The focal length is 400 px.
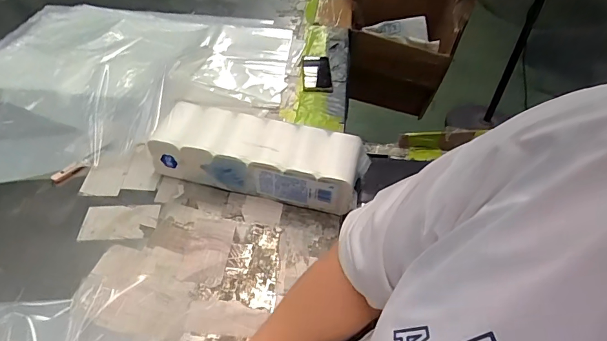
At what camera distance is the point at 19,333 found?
554 mm

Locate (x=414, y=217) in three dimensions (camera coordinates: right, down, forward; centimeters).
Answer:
(9.0, 3.8, 32.2)

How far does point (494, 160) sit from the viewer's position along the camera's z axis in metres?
0.25

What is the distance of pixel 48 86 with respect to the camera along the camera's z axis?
1000mm

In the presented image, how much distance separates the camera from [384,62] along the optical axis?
4.519 ft

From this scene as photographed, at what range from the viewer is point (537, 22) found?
1.96 metres

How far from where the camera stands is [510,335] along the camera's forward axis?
0.682 ft

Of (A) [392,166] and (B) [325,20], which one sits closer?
(A) [392,166]

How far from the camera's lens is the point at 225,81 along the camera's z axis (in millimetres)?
1014

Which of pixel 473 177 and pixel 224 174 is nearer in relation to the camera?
pixel 473 177

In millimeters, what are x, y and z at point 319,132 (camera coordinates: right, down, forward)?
(32, -73, 774)

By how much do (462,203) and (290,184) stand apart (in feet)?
1.52

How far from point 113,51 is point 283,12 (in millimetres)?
589

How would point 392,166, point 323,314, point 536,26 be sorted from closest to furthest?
point 323,314 < point 392,166 < point 536,26

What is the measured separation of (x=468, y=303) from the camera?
0.23 metres

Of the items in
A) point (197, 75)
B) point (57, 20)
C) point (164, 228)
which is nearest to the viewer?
point (164, 228)

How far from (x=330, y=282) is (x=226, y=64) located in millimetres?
786

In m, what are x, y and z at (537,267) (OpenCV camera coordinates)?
(0.125, 0.052, 0.213)

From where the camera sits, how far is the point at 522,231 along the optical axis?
227 millimetres

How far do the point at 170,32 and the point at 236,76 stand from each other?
34.1 centimetres

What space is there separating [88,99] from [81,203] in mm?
288

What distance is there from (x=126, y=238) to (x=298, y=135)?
1.159ft

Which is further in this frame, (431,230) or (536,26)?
(536,26)
